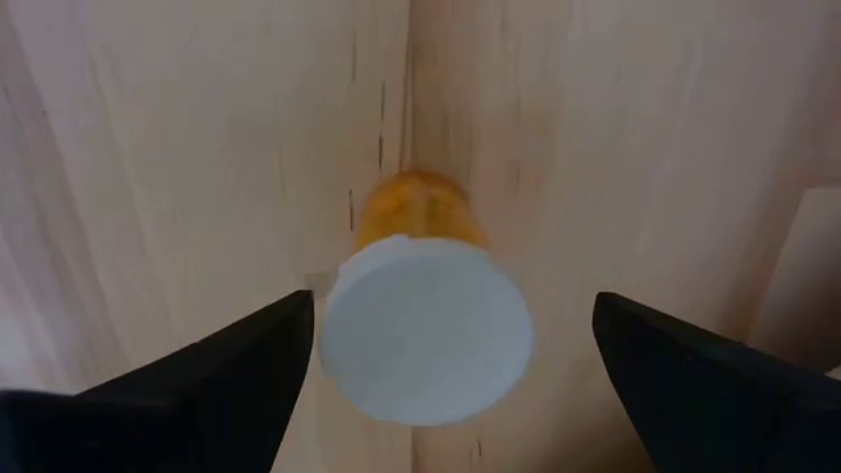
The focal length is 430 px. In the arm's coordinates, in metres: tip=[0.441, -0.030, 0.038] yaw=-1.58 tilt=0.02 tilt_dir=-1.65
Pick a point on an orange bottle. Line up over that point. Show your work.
Orange bottle: at (423, 322)
Going straight down, the gripper lands at: (462, 314)
Offset right in the picture ≈ -0.011 m
Offset up in the picture ≈ 0.012 m
Picture right, in the arm's axes = (cos(yaw), sin(yaw)) = (cos(-1.58), sin(-1.58)) = (-0.009, -1.000)
Picture up, in the arm's axes = (-sin(yaw), cos(yaw)) = (1.000, -0.009)
Move = offset right × picture right + offset up × picture up = -0.011 × (-0.009, -1.000) + 0.012 × (1.000, -0.009) = (0.012, 0.011) m
Goal = tip + move = (0.441, -0.030) + (0.012, 0.011) = (0.453, -0.019) m
Length of the move = √(0.012² + 0.011²) = 0.016 m
Lined up already (within 0.02 m)? 0.016 < 0.02, so yes
